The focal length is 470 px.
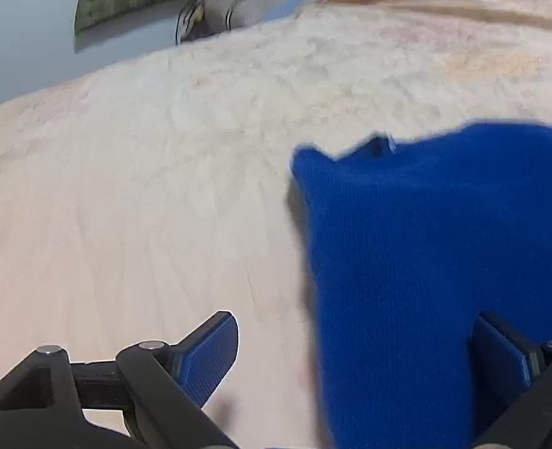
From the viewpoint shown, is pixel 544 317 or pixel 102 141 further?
pixel 102 141

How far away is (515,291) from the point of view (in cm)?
14.3

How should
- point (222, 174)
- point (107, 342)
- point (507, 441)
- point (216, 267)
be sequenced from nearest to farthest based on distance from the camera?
point (507, 441)
point (107, 342)
point (216, 267)
point (222, 174)

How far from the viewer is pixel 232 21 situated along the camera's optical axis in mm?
999

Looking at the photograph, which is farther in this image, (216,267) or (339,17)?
(339,17)

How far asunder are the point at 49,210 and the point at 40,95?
375 mm

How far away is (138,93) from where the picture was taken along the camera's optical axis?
0.517 meters

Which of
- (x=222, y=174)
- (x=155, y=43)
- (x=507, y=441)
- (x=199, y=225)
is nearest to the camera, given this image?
(x=507, y=441)

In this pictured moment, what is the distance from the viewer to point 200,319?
0.742 feet

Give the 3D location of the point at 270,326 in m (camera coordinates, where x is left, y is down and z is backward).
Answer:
(0.003, 0.046, -0.214)

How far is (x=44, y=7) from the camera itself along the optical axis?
3.787ft

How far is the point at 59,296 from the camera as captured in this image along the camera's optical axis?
0.859ft

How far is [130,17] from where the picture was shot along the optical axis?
49.83 inches

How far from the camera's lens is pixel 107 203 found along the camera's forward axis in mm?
334

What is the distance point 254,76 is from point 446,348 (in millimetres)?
399

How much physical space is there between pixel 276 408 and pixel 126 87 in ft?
1.545

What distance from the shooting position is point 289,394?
0.599ft

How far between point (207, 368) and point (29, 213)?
11.82 inches

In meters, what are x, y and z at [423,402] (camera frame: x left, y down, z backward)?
(-0.041, 0.052, -0.125)

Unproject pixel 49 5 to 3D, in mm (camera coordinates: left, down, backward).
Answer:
(684, -615, -1157)

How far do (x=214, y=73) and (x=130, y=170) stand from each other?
198 mm

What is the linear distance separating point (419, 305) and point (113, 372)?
0.315 ft

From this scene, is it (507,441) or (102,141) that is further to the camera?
(102,141)
